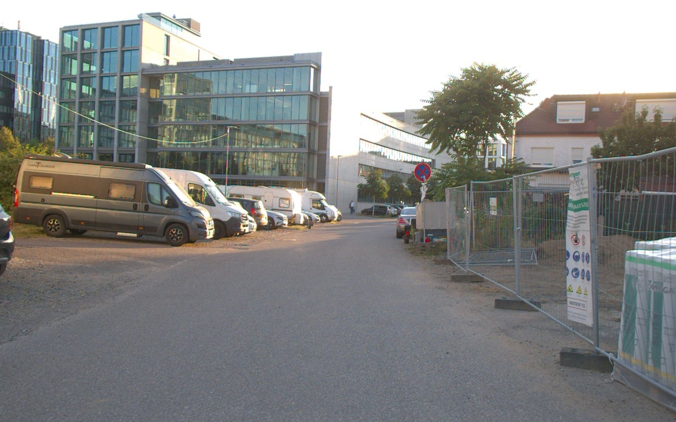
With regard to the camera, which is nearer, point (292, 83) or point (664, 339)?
point (664, 339)

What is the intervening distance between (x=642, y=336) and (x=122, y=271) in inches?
401

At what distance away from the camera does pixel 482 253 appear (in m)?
18.0

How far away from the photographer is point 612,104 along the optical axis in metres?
39.3

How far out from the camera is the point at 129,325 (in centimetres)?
743

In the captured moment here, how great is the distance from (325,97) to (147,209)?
59.2m

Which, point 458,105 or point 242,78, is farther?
point 242,78

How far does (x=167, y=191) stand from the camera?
65.7 ft

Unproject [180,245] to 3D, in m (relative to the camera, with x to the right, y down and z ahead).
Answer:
(-5.20, 1.07, 19.89)

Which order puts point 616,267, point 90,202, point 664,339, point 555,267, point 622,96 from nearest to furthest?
1. point 664,339
2. point 616,267
3. point 555,267
4. point 90,202
5. point 622,96

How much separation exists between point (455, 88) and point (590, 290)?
14.7 metres

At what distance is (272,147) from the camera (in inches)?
3049

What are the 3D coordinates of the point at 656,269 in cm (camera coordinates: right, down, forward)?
(264, 47, 497)

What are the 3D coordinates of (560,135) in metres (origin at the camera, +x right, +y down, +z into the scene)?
(14.05, -4.54, 37.81)

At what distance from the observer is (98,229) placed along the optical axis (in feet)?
65.4

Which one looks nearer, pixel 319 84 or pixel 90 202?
pixel 90 202

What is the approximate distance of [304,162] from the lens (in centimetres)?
7537

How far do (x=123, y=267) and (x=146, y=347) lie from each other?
7.32 m

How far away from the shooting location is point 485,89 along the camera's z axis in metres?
20.4

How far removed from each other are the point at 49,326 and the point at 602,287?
6292 mm

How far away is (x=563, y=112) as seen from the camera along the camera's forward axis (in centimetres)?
3832

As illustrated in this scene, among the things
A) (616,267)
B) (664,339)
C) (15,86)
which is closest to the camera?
(664,339)

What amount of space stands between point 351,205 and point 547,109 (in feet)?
127
